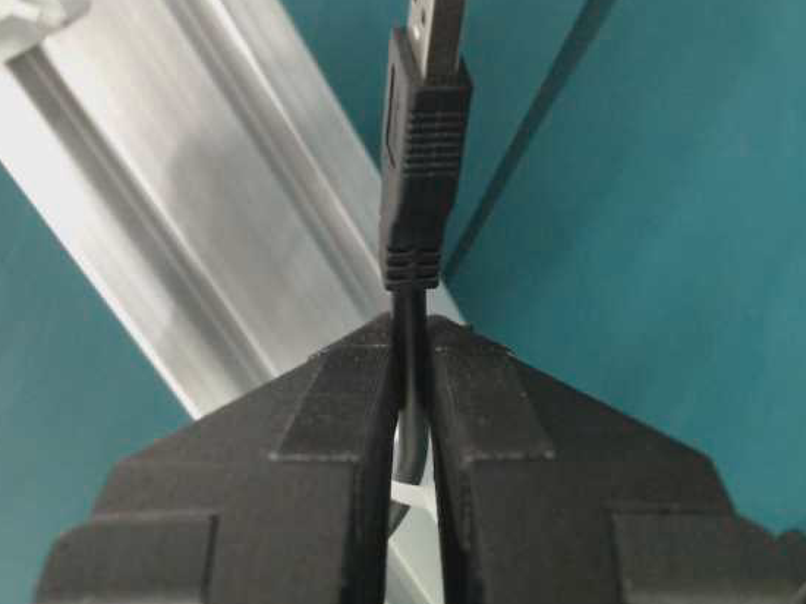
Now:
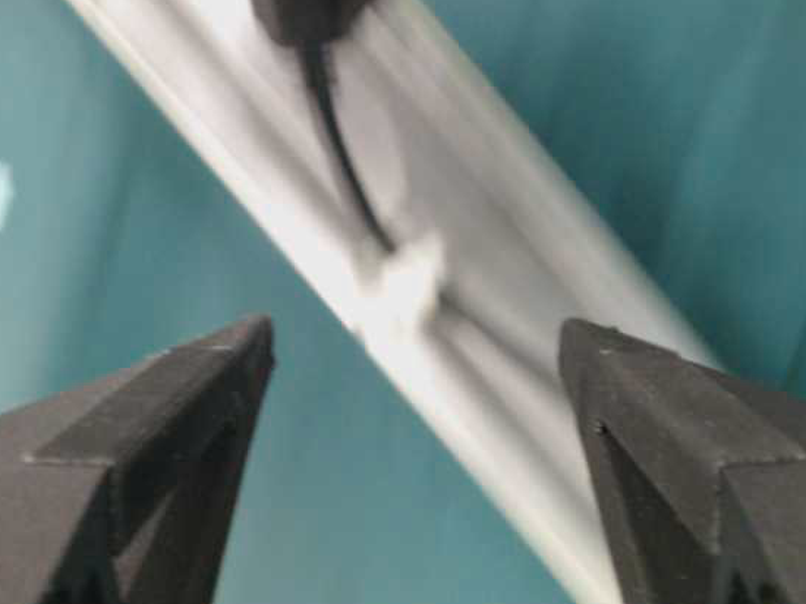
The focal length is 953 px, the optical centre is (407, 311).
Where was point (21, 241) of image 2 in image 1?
out of view
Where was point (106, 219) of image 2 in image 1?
out of view
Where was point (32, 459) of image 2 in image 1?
on the gripper
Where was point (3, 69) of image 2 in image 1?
out of view
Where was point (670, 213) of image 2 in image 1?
[382, 3]
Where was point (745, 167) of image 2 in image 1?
out of view
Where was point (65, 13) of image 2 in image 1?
out of view
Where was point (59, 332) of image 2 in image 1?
out of view
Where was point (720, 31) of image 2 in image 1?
out of view
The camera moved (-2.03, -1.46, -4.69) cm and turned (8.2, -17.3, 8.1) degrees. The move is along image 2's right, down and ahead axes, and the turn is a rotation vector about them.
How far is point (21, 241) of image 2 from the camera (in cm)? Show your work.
In image 1: out of view, so can't triangulate
Depth ≈ 25.8 cm
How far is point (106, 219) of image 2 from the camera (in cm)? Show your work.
In image 1: out of view, so can't triangulate
Depth ≈ 25.8 cm
